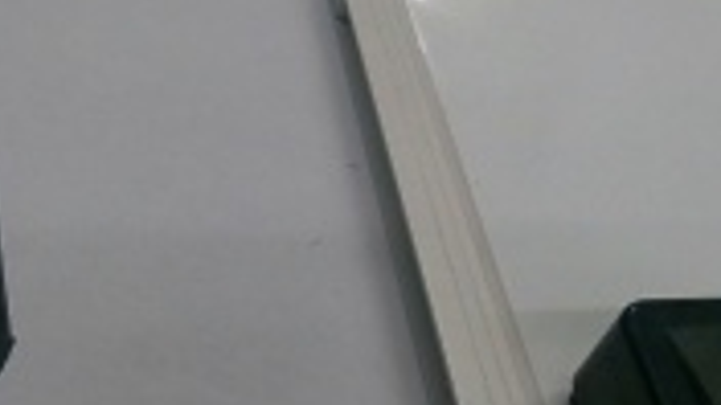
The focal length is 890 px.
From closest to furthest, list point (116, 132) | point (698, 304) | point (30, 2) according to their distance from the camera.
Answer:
point (698, 304), point (116, 132), point (30, 2)

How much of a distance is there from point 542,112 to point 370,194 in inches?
2.12

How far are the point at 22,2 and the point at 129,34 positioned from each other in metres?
0.032

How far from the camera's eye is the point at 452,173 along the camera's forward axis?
204 mm

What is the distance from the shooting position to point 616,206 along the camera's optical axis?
0.704 ft

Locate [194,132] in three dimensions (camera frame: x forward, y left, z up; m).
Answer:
(0.215, 0.041, 0.017)

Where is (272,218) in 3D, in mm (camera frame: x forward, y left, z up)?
(201, 20, -4)

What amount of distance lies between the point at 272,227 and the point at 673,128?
0.111 metres

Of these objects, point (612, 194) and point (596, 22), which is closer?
point (612, 194)

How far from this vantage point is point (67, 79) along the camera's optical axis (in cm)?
22.1

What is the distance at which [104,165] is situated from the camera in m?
0.204

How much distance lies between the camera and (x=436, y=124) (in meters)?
0.214

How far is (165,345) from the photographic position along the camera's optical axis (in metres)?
0.174

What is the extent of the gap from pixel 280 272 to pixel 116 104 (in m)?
0.064

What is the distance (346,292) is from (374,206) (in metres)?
0.027

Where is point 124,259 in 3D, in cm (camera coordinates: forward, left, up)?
(18.6, 5.0, -1.2)

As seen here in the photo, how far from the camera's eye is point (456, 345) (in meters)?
0.171

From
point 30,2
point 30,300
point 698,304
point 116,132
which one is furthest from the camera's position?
point 30,2

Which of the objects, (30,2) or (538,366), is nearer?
(538,366)

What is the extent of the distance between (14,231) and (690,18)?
20.1 centimetres

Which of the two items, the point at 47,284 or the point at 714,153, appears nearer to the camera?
the point at 47,284

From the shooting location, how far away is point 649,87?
246 millimetres

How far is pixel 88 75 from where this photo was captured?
224 millimetres
